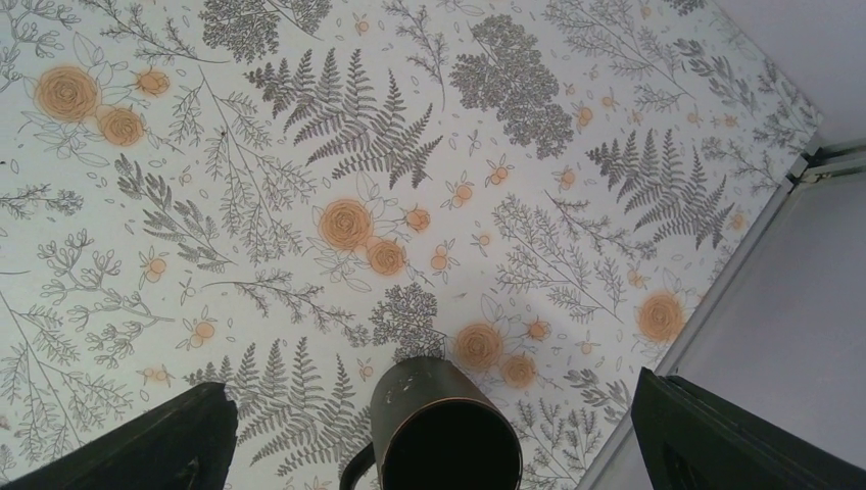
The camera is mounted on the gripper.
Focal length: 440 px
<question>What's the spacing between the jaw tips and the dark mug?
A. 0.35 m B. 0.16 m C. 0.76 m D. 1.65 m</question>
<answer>B.</answer>
